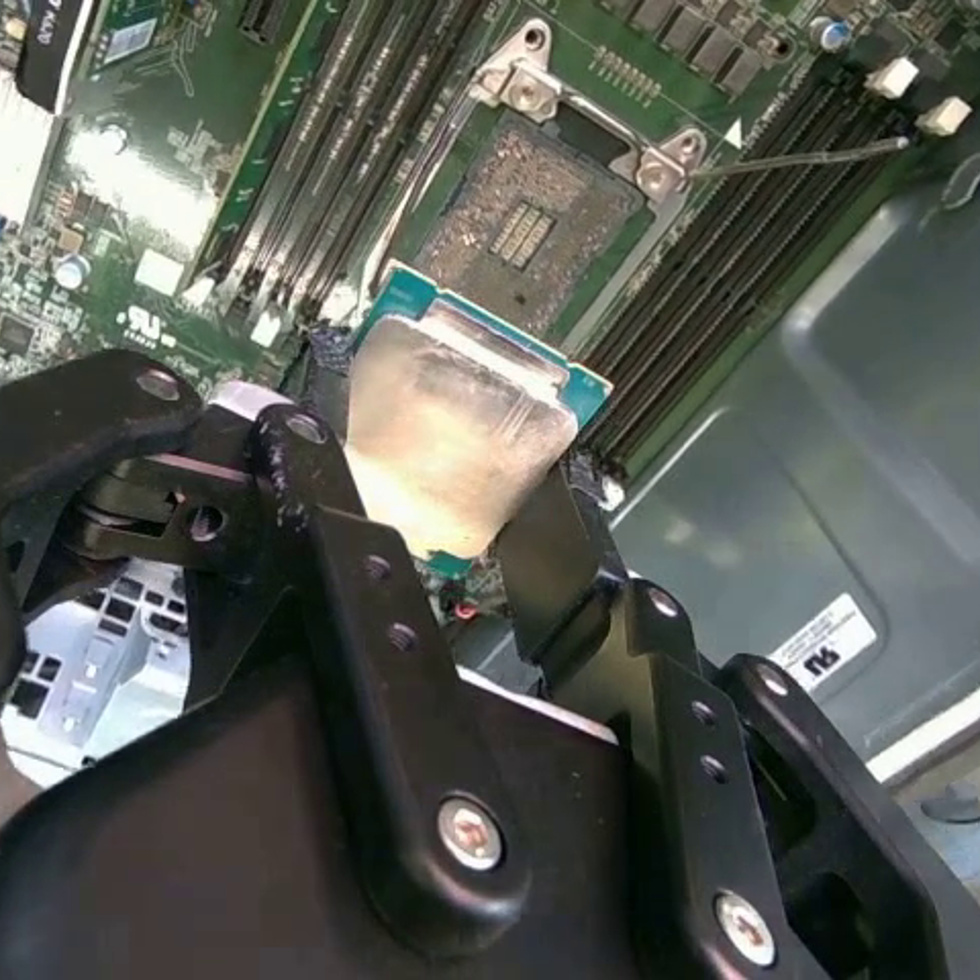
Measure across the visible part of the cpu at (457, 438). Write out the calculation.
Real size ≈ 4.0 cm
Edge pixels: (347, 373), (533, 483)
Apparent size = √((533 - 347)² + (483 - 373)²) = 216 px
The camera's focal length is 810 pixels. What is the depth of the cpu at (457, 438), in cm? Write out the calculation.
Distance = focal length × real size / apparent size = 810 × 4.0 / 216 = 15.0 cm
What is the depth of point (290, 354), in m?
0.28
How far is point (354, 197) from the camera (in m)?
0.24
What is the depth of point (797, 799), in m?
0.10
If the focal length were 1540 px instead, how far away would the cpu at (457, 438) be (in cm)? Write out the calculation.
Distance = focal length × real size / apparent size = 1540 × 4.0 / 216 = 28.5 cm
